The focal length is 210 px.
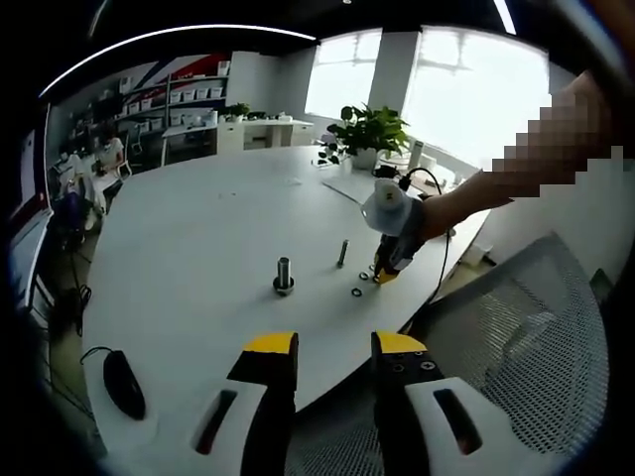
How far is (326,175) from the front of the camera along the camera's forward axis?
886 mm

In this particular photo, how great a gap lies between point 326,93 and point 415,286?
429.7cm

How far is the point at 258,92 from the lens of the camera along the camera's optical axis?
14.380 feet

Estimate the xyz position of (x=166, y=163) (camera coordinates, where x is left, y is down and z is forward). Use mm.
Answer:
(3343, -1570, 3023)

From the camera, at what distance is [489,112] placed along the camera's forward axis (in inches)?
62.57

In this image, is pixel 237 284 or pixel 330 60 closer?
pixel 237 284

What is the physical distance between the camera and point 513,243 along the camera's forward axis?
176.6cm

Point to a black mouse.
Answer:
(123, 383)

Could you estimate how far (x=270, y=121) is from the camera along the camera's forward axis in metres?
3.08

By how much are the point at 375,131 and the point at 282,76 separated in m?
5.32

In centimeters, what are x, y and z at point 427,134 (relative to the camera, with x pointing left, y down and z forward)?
(-125.2, -141.0, 231.5)

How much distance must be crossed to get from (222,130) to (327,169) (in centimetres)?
249.9

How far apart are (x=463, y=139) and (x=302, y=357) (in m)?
2.79

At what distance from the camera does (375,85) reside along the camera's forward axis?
8.041ft

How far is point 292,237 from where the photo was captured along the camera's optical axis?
0.48 meters

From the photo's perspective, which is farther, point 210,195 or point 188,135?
point 188,135

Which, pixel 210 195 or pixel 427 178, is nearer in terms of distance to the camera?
pixel 210 195

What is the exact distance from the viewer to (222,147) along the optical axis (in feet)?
8.47
